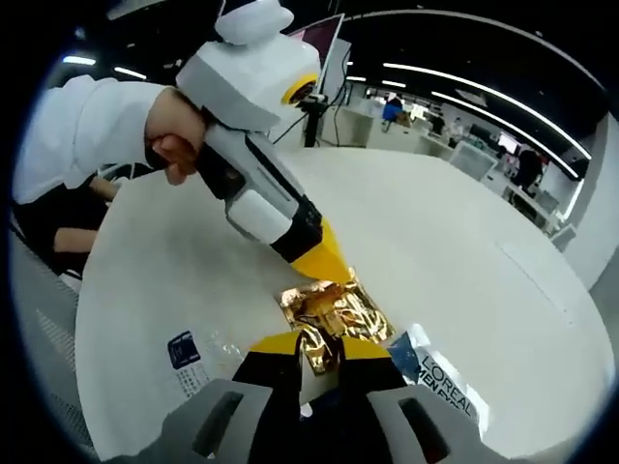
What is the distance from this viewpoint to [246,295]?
0.14 meters

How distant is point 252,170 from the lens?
0.302 ft

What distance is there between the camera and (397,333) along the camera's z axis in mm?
132

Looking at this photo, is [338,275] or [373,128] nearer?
[338,275]

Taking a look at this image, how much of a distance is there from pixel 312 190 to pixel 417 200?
7.35 inches

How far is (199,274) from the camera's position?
14.3 centimetres

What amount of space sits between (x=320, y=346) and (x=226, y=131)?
5.30 inches

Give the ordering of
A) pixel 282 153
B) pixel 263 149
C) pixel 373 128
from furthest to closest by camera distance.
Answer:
pixel 373 128 > pixel 282 153 > pixel 263 149

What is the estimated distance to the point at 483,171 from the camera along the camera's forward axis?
1.29m

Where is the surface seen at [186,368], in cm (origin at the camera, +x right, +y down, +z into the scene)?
(-8.3, 7.8, 8.5)

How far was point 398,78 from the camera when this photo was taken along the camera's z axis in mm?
3330

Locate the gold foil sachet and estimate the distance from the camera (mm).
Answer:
(334, 318), 136 mm

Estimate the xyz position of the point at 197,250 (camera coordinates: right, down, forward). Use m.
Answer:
(-0.113, 0.010, 0.161)

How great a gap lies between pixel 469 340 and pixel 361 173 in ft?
1.08

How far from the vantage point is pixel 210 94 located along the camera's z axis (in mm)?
66

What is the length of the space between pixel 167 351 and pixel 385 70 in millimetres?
5366

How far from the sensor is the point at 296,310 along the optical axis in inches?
5.36

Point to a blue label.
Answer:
(189, 353)

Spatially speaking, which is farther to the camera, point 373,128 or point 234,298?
point 373,128
